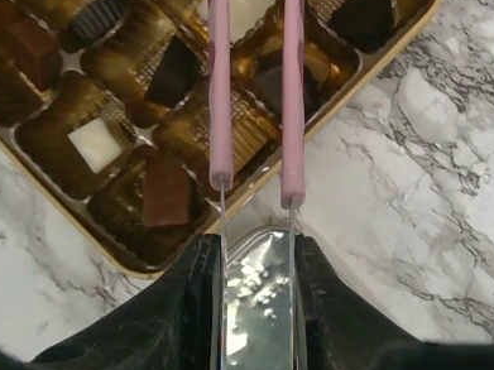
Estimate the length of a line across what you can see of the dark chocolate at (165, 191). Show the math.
True size ≈ 2.3 cm
Edge pixels: (143, 191), (192, 191)
Size in pixels = 192 − 143 = 49 px
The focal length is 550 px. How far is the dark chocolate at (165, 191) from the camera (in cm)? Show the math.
Distance from the camera = focal length × true size / size in pixels = 550 × 2.3 / 49 = 25.8 cm
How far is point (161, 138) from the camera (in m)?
0.236
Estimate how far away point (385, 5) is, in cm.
24.0
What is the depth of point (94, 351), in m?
0.072
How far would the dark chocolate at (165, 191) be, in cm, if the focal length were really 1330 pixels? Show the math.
Distance from the camera = focal length × true size / size in pixels = 1330 × 2.3 / 49 = 62.4 cm
